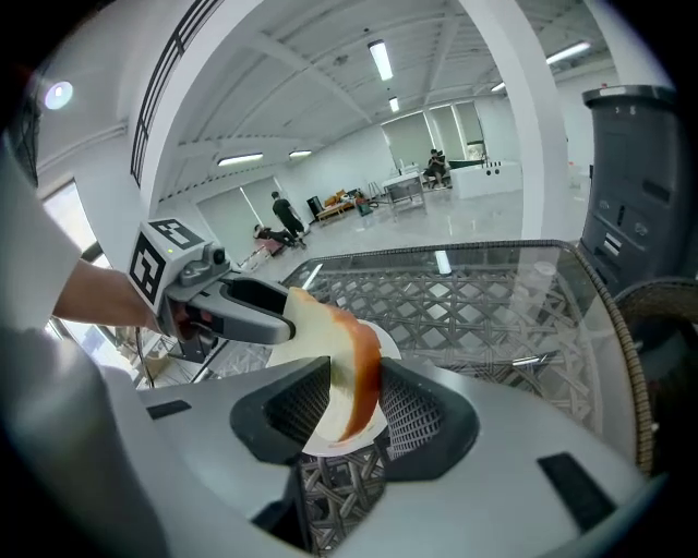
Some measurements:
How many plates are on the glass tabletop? There is one plate on the tabletop.
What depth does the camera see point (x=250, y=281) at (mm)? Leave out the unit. 178
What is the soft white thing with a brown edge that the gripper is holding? It is a slice of bread.
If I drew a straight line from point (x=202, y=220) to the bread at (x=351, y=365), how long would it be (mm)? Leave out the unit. 4984
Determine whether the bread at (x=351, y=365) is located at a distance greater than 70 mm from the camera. yes
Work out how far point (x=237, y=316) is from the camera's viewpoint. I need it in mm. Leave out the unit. 125
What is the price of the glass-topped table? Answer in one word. Unknown
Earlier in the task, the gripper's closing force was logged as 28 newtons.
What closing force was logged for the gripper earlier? The logged closing force was 28 newtons.
